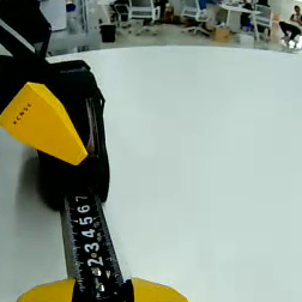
Let me check the distance from the blade at (91, 245) to the spot at pixel (100, 167).
Answer: about 2.1 inches
Which sits closer to the camera, the spot at pixel (235, 52) or the blade at (91, 245), in this frame?
Answer: the blade at (91, 245)
Please tell me the depth of the black tape measure case at (91, 176) as seen from the camera.
Answer: about 6.2 inches
Depth ordering question: the spot at pixel (113, 103) in front of the spot at pixel (100, 167) relative to the camera? Return a boolean.
Answer: false
